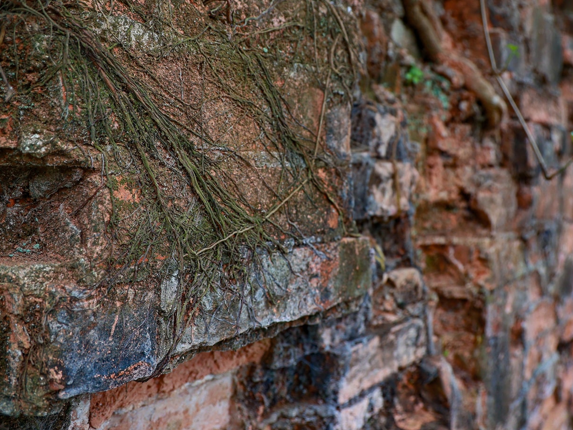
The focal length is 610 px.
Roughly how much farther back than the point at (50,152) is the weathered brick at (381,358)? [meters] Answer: 0.239 meters farther.
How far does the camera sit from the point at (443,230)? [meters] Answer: Approximately 0.889 meters.
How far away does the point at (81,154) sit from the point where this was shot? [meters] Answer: Roughly 0.515 meters.
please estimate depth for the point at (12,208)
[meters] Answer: It's roughly 0.528 meters from the lens.
